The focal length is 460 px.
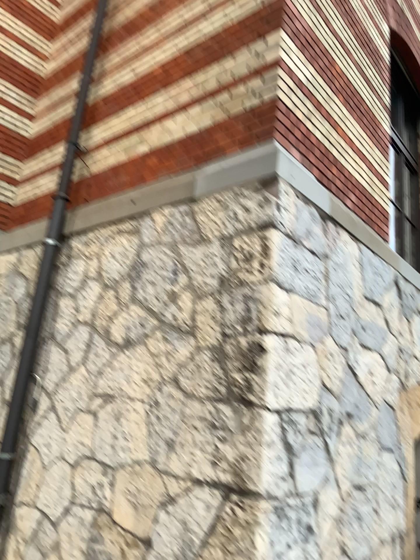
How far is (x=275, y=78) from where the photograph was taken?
2916 millimetres

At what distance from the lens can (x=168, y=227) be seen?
2924 millimetres

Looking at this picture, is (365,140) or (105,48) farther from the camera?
(105,48)

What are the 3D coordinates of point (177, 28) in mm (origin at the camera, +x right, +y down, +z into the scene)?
(-258, -1979, 3740)

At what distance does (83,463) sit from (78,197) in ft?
6.93

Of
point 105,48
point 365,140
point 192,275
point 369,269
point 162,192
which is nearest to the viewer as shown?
point 192,275

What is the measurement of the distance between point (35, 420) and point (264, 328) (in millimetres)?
2007

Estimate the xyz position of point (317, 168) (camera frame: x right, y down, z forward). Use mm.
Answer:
(733, -716, 3150)

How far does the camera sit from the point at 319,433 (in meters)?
2.49

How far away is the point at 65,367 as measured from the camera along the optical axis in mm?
3268

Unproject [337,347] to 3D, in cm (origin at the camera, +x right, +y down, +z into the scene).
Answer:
(78, 45, 284)

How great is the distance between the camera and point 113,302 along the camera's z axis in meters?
3.08

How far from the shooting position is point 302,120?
10.00 feet

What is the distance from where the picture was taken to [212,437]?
2.27 metres

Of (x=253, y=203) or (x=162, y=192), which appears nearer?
(x=253, y=203)

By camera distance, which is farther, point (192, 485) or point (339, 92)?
point (339, 92)

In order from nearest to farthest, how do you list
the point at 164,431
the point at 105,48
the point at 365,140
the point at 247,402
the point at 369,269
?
the point at 247,402 < the point at 164,431 < the point at 369,269 < the point at 365,140 < the point at 105,48

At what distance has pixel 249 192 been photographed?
2652mm

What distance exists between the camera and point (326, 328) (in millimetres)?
2740

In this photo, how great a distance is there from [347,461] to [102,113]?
3.31 m

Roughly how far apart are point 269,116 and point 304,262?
952mm

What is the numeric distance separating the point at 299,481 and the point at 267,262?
3.71 feet

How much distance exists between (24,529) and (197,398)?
5.34 feet
